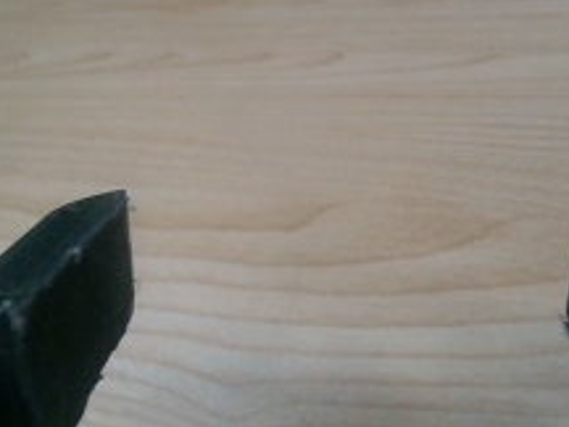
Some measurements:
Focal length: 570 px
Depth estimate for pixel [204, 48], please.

Roughly 28.4cm

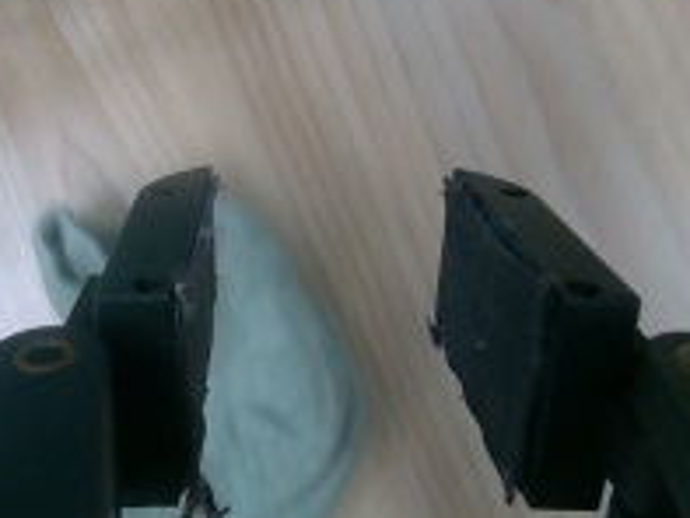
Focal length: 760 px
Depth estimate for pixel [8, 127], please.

Roughly 18.0cm

